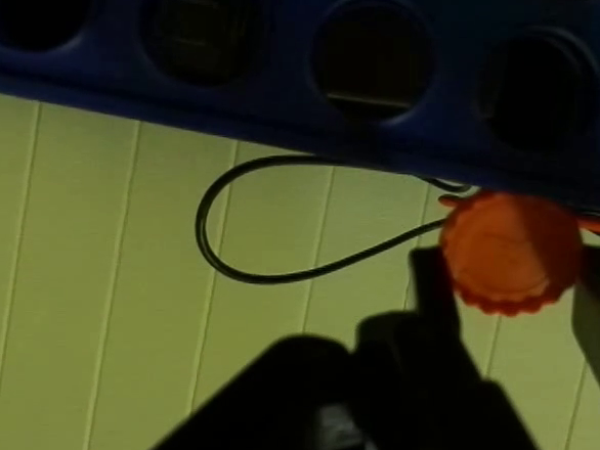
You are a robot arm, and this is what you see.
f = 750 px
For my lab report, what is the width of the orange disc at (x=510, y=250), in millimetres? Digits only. 29
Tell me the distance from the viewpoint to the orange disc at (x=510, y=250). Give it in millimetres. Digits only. 154
